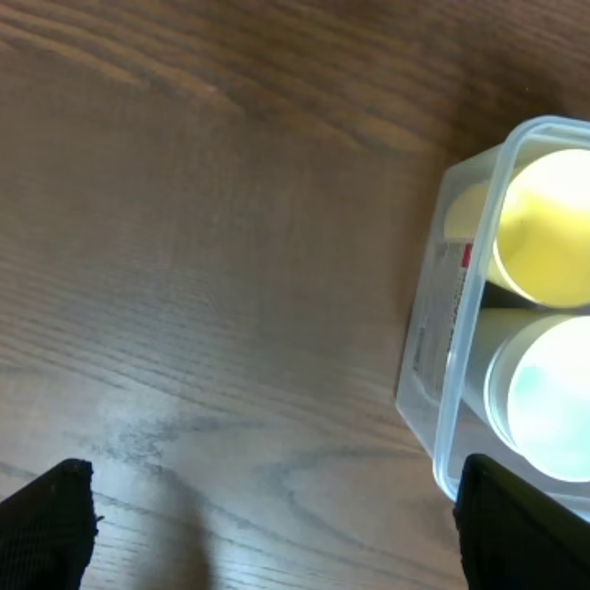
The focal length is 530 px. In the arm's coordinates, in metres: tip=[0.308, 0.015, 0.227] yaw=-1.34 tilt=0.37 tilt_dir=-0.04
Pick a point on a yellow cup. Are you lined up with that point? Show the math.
Yellow cup: pixel (572, 226)
Going straight down, the gripper lands at: (223, 310)
Error right in the picture: about 0.189 m
Error up in the picture: about 0.054 m
Picture right, in the arm's axes = (cos(yaw), sin(yaw)) = (cos(-1.34), sin(-1.34)) = (0.229, -0.973)
Picture up, in the arm's axes = (-sin(yaw), cos(yaw)) = (0.973, 0.229)
Move = error right * picture right + error up * picture up = 0.189 * (0.229, -0.973) + 0.054 * (0.973, 0.229) = (0.096, -0.172) m
New position = tip + move = (0.308, 0.015) + (0.096, -0.172) = (0.404, -0.157) m
Distance to move = sqrt(0.096^2 + (-0.172)^2) = 0.197 m
Lined up (within 0.02 m)? 0.197 >= 0.02, so no
